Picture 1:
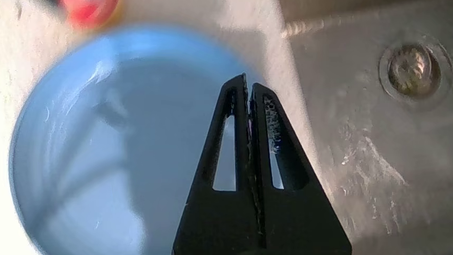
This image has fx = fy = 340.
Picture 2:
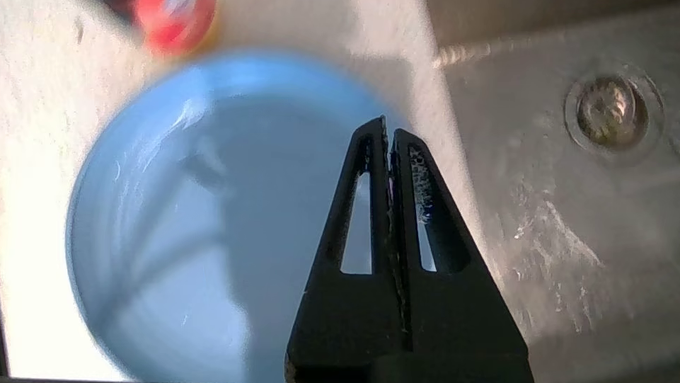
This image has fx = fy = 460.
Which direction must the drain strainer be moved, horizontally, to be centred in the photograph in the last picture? left
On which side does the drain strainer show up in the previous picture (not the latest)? right
